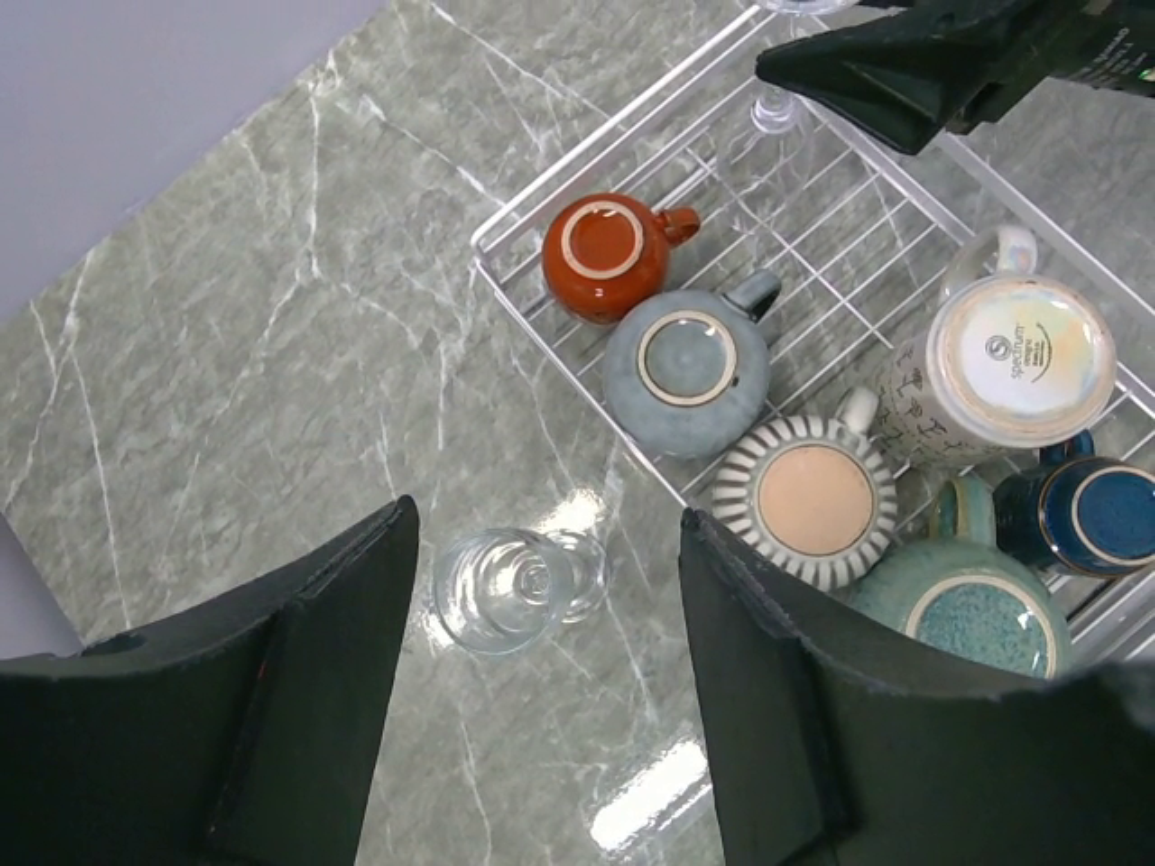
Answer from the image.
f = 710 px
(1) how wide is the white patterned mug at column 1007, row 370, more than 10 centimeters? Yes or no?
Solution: No
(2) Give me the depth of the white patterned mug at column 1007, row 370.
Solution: 33.8 centimeters
